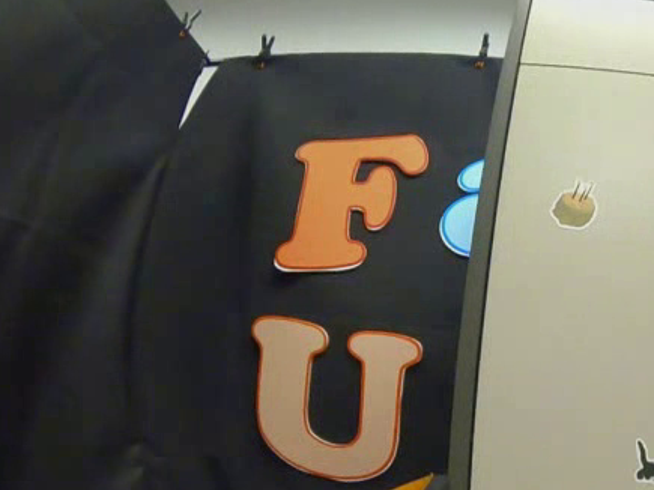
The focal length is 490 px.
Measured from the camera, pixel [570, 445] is 30 centimetres away.
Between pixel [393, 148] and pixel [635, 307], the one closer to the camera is pixel [635, 307].
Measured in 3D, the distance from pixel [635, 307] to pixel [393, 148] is 72 centimetres.
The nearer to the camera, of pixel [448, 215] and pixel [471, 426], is pixel [471, 426].
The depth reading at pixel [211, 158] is 106 centimetres.
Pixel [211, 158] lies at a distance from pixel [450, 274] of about 61 centimetres.
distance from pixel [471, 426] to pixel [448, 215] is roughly 60 centimetres
